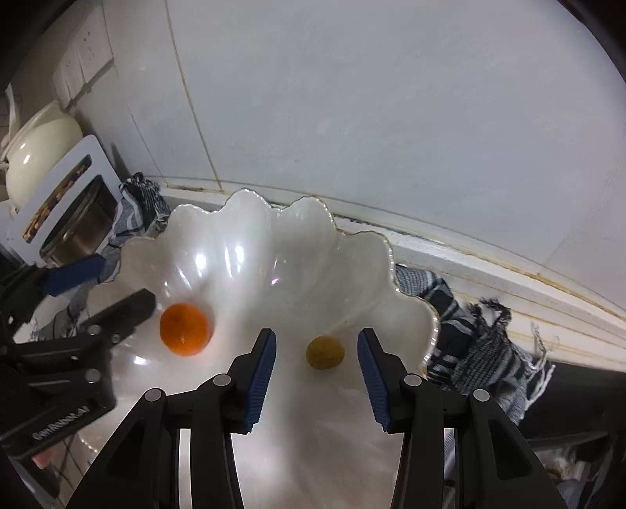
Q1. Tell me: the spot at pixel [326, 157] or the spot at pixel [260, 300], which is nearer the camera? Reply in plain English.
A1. The spot at pixel [326, 157] sits closer.

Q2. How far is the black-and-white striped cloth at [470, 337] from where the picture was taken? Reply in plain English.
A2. Its depth is about 161 millimetres.

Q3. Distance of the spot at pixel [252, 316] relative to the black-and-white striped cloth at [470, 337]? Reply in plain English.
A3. 183 millimetres or so.

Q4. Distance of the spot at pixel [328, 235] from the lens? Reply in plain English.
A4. It's roughly 184 millimetres from the lens.

